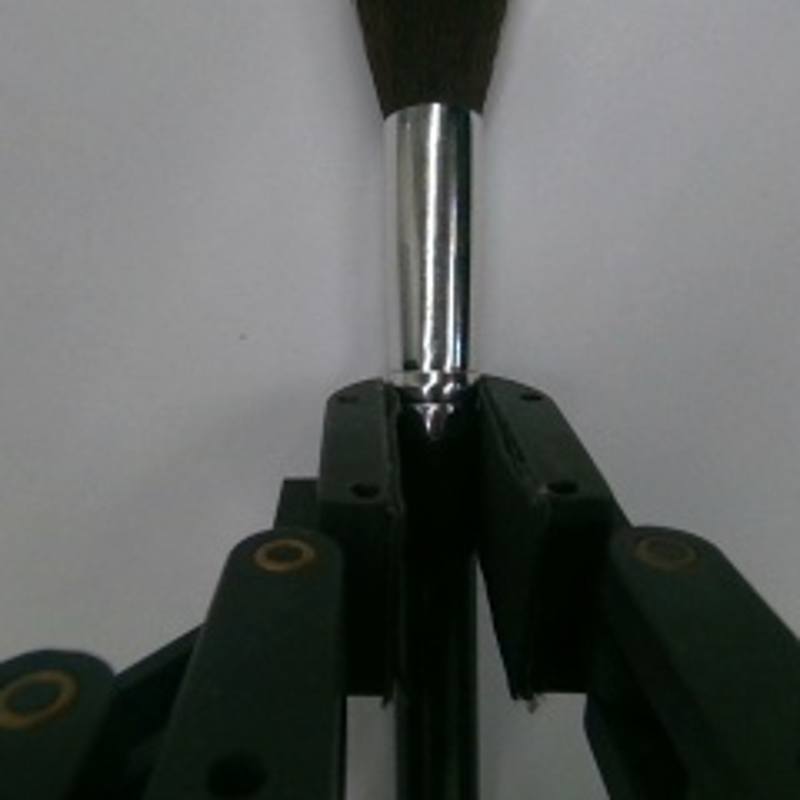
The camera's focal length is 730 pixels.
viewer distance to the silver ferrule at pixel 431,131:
3 inches
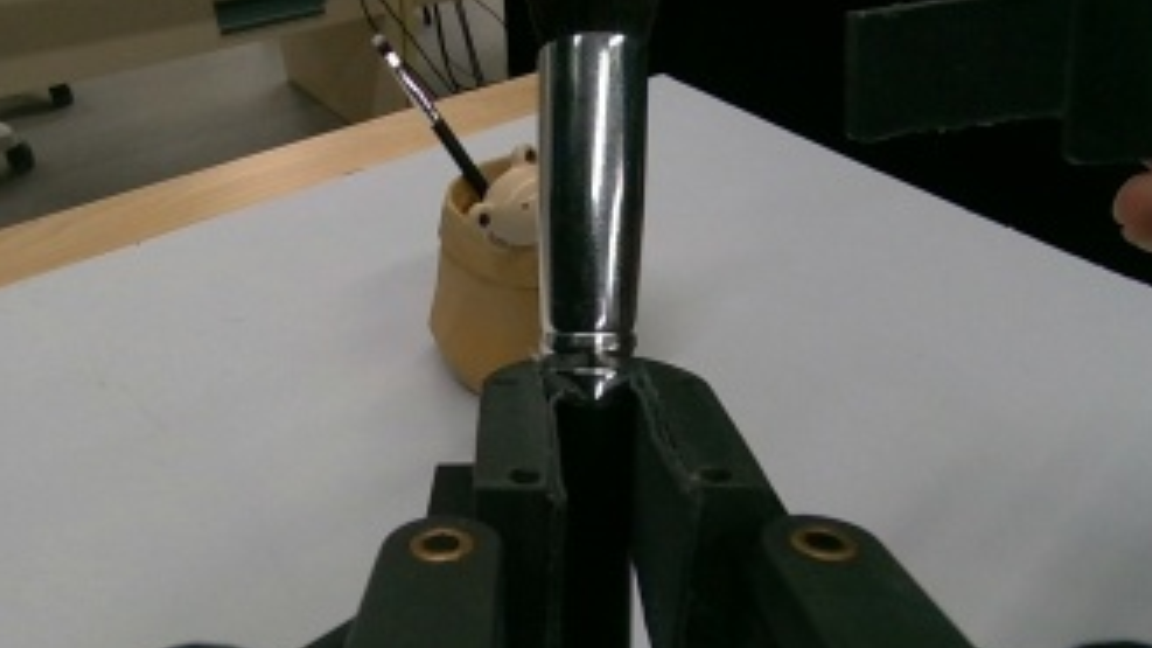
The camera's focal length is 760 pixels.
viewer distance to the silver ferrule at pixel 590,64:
3 inches
